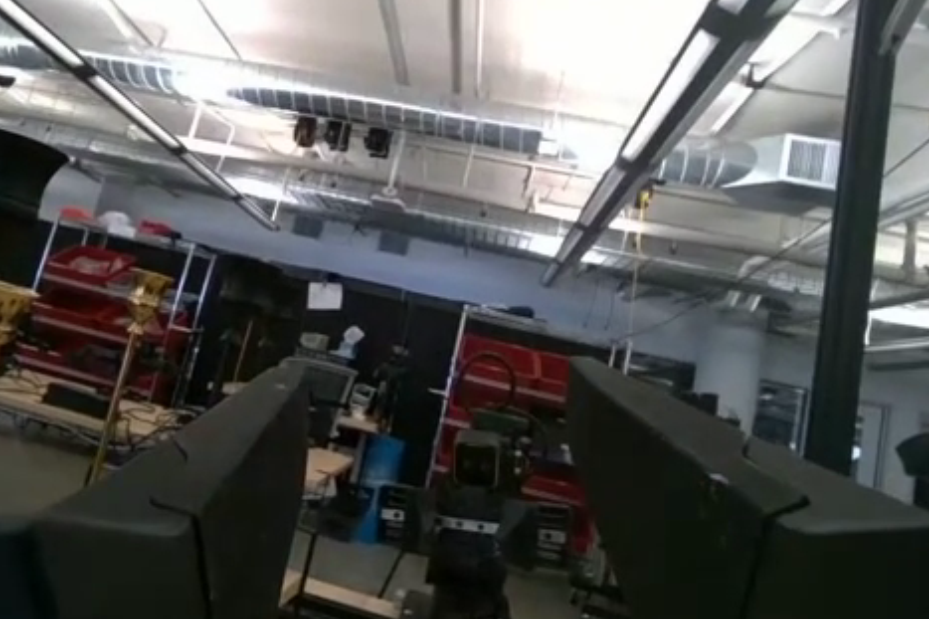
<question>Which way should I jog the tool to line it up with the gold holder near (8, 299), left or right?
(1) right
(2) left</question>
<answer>2</answer>
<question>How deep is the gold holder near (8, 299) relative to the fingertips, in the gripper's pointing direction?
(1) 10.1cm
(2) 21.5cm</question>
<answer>2</answer>
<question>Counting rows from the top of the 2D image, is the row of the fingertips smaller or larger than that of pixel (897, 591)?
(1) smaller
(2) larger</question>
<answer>1</answer>
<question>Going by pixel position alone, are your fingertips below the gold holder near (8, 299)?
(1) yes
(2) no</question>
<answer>1</answer>
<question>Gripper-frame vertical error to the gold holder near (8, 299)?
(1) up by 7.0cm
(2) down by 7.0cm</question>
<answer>2</answer>
